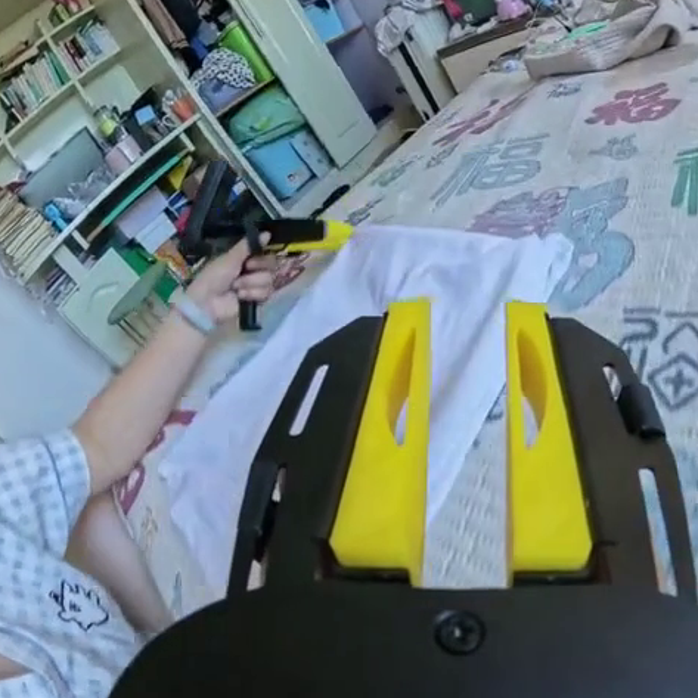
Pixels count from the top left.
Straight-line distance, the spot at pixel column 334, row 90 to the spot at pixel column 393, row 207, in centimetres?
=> 211.2 cm.
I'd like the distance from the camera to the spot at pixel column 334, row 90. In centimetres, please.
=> 220.8 cm.
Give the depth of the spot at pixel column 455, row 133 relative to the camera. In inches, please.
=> 27.6 in.
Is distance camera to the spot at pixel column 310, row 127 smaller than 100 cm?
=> No.
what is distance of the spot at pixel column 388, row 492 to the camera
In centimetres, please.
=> 7.1 cm.
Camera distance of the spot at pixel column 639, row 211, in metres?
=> 0.262 m.
